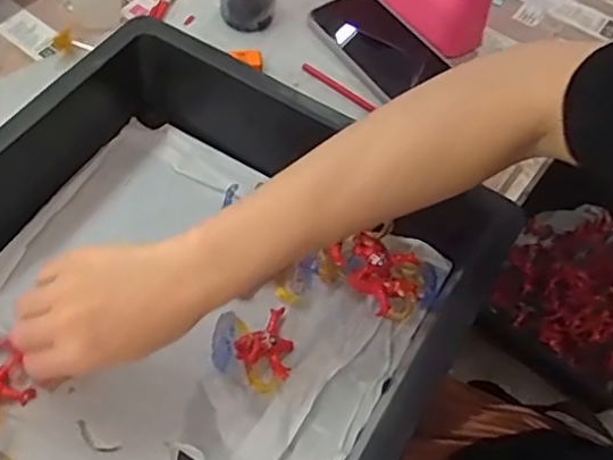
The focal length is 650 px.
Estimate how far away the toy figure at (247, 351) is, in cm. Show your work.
Opposite edges: (272, 309), (271, 393)
Physical span ≈ 5.4 cm
Span in the image = √((272 - 271)² + (393 - 309)²) = 84 px
Distance = focal length · physical span / span in the image = 650 · 5.4 / 84 = 41.8 cm
